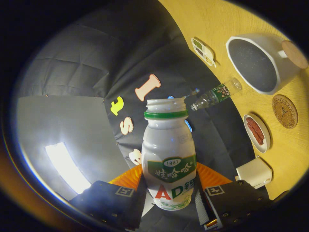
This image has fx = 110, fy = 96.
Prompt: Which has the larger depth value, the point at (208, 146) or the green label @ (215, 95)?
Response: The point at (208, 146)

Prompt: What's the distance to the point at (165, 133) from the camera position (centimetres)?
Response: 8.6 centimetres

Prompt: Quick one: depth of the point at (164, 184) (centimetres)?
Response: 8.4 centimetres

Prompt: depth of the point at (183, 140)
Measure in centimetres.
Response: 8.6 centimetres

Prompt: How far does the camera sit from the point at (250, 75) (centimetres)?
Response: 7.6 centimetres

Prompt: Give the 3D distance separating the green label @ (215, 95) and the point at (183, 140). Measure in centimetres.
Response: 28.0 centimetres

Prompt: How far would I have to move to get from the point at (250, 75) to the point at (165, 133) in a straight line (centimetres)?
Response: 12.6 centimetres

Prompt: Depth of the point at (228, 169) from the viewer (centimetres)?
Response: 50.2 centimetres

